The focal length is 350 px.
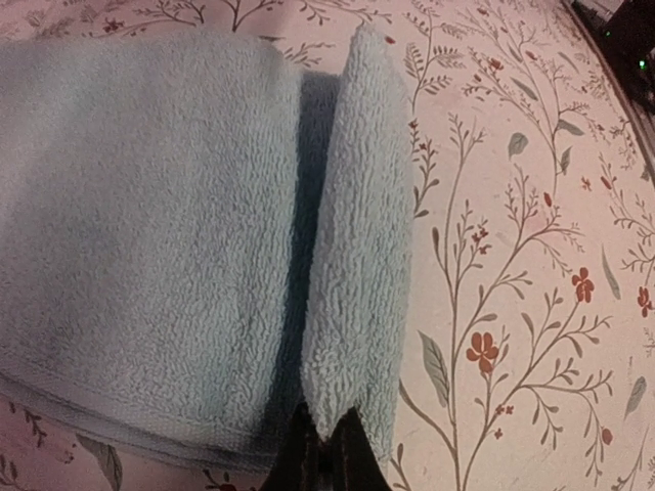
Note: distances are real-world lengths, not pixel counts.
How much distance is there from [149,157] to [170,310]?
2.22 inches

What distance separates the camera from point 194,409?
0.09 m

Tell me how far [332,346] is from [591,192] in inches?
7.33

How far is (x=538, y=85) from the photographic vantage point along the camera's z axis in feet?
0.66

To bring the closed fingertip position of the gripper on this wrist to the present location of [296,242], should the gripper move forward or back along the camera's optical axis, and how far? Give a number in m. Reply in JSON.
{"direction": "forward", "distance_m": 0.017}

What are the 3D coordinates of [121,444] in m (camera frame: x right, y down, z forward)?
(-0.066, 0.067, 0.087)

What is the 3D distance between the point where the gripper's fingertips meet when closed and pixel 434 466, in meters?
0.05

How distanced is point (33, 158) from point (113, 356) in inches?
3.55

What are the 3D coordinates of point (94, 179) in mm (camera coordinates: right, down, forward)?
(-83, -22, 107)

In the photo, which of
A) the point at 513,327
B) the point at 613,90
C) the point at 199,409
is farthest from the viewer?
the point at 613,90

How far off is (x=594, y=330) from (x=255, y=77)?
195mm

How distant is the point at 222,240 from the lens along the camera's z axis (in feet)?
0.35

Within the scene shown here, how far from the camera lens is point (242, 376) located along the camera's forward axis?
0.302 ft

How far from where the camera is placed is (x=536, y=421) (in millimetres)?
112

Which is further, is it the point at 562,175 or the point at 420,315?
the point at 562,175

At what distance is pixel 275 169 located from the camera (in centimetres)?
11.8

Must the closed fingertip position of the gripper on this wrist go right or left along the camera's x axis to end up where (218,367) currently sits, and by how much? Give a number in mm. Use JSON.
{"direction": "left", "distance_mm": 30}

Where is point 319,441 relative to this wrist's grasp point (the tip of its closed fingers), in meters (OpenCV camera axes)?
(-0.002, -0.002, -0.017)

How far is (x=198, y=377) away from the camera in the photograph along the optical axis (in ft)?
0.29

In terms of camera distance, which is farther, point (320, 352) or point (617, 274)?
point (617, 274)

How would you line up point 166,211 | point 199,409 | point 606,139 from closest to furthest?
point 199,409 < point 166,211 < point 606,139

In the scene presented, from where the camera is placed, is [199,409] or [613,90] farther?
[613,90]

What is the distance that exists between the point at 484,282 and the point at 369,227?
6.3 cm

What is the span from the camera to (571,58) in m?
0.24

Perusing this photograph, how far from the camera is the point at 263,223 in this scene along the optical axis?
0.362 ft

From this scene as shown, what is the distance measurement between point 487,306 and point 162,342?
0.12 m

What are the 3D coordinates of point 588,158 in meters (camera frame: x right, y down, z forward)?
(0.173, -0.054, 0.180)
